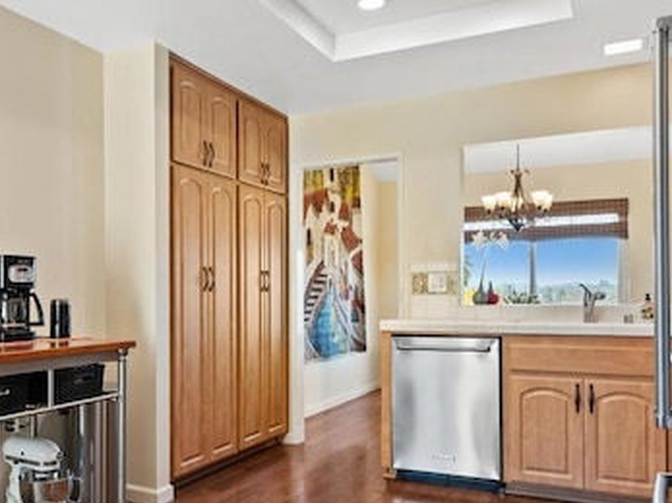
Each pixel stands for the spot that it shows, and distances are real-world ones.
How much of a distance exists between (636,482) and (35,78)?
348 centimetres

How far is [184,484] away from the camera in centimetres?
351

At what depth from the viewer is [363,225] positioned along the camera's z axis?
23.0 feet

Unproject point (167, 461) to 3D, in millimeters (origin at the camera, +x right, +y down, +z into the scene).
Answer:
(-874, 1090, 3270)

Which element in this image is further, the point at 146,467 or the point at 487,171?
the point at 487,171

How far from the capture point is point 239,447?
13.0 ft

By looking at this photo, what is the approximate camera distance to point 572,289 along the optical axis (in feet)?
13.6

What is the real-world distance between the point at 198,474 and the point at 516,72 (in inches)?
118

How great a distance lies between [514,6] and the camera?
3481mm

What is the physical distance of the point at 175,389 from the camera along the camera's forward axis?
3384 mm

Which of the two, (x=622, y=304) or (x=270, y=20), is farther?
(x=622, y=304)

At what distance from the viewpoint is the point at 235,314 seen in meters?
3.97

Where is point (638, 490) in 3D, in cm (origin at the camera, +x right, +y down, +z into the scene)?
(143, 116, 334)

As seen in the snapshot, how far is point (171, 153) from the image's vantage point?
3.44 m

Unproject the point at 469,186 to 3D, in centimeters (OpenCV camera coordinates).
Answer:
(83, -41, 441)

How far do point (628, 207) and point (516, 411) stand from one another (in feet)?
4.60

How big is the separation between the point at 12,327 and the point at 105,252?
2.94 feet

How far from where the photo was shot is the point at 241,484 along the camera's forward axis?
3595 millimetres

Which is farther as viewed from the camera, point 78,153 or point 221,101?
point 221,101

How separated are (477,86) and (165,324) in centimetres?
247

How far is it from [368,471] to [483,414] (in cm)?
82
